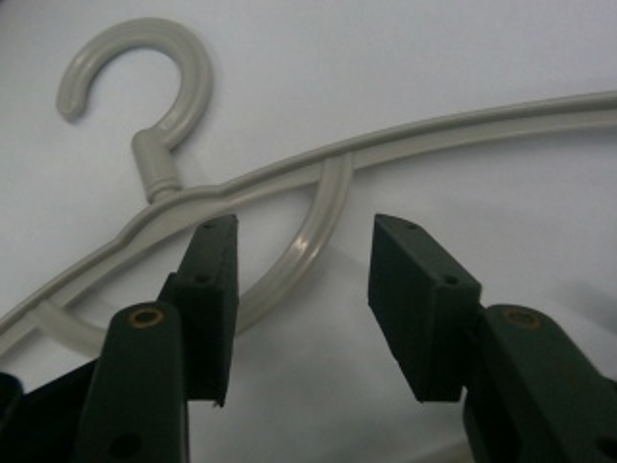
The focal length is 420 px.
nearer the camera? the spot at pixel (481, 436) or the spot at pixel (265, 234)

The spot at pixel (481, 436)

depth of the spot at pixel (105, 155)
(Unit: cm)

15.9 cm

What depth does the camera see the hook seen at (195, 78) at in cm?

15.7 cm

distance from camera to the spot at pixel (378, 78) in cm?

15.1 cm

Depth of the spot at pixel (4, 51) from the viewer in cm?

17.3 cm

